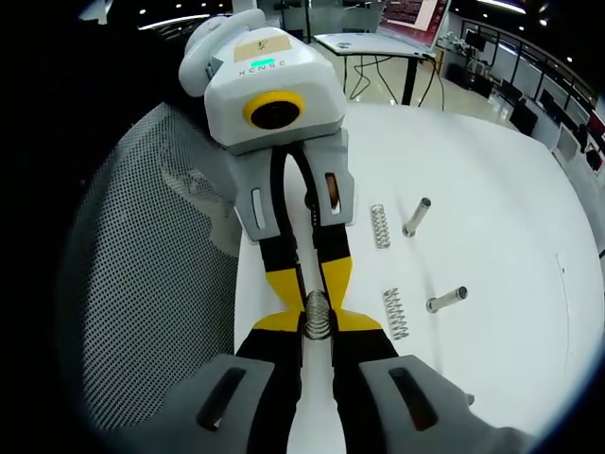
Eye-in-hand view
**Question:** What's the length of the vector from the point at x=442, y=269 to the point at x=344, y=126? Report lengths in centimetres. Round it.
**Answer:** about 30 cm

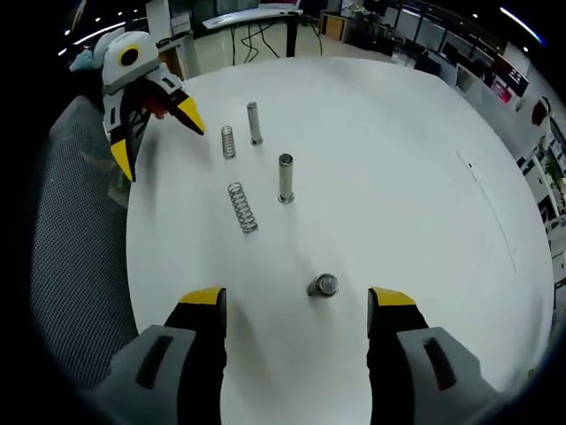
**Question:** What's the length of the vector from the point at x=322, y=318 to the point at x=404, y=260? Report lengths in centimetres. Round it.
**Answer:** about 10 cm

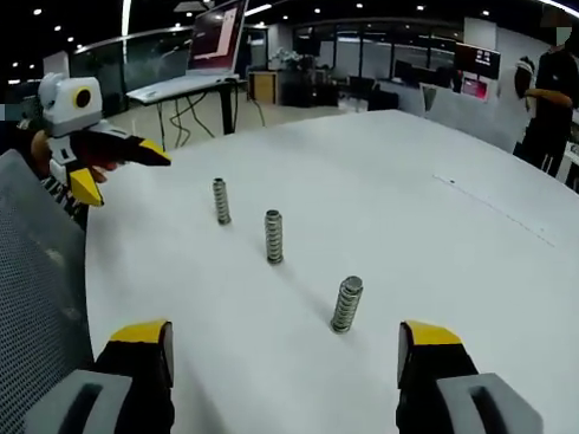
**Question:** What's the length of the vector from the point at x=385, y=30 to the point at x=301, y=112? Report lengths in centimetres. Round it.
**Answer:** about 264 cm

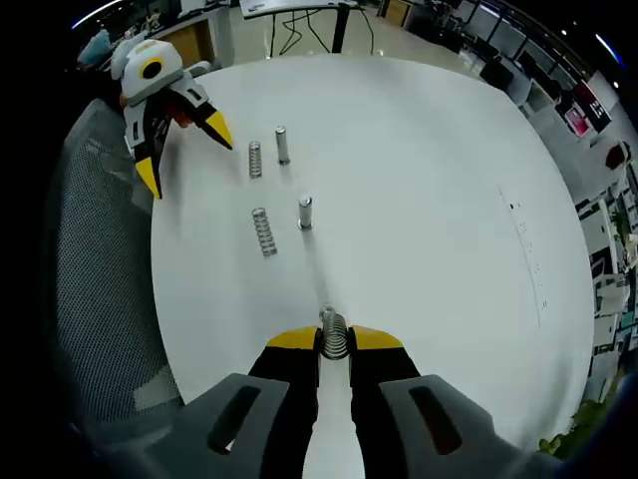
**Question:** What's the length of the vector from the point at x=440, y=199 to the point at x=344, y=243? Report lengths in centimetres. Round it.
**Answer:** about 16 cm

